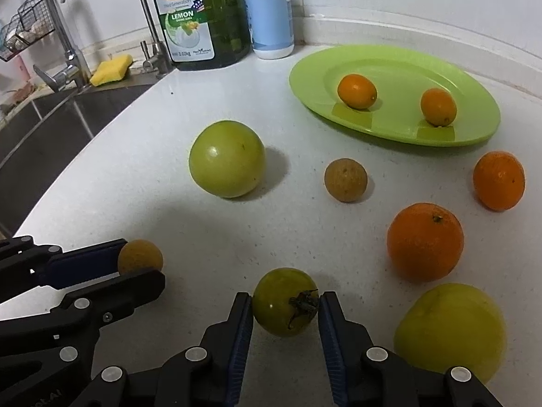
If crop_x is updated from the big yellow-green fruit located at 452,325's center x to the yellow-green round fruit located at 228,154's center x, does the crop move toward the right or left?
left
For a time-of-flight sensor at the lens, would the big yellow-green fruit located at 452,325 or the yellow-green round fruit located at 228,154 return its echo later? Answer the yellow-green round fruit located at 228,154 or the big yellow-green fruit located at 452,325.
the yellow-green round fruit
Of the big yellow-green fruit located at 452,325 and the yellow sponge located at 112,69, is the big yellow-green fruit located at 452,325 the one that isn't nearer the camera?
no
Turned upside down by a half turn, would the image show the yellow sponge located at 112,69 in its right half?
yes
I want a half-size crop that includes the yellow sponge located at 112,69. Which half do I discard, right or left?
right
